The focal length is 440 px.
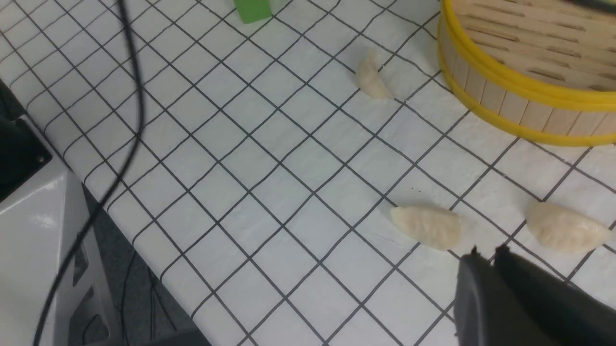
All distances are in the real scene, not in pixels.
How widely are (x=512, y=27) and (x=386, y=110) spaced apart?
131 millimetres

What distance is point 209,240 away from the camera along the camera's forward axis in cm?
38.5

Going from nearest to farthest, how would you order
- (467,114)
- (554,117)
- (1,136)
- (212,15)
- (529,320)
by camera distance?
1. (529,320)
2. (554,117)
3. (467,114)
4. (1,136)
5. (212,15)

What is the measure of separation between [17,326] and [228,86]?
31.8 cm

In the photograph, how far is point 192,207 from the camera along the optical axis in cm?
40.2

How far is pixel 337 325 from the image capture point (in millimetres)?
334

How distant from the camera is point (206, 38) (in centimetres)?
49.5

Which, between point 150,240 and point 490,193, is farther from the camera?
point 150,240

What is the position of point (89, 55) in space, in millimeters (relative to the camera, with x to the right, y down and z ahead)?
(-270, -148, 519)

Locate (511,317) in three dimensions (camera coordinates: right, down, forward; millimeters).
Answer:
(37, 27, 85)

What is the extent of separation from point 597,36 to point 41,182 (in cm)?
55.1

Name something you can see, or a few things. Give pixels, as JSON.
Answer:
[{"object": "green cube", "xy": [252, 10]}]

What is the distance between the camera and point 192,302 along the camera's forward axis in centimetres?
36.4

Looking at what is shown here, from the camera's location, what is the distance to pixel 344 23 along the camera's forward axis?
18.33 inches

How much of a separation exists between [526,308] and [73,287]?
1.666 ft

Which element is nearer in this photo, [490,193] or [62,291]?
[490,193]

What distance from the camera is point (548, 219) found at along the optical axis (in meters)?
0.327

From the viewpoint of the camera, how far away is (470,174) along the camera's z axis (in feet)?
1.209
